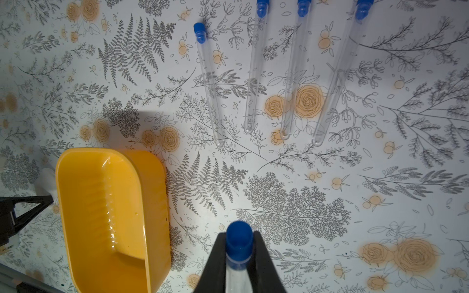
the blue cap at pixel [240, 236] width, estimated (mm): 13
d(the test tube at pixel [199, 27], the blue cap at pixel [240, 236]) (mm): 244
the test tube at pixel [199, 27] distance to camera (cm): 22.2
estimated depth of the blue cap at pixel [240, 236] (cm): 8.3
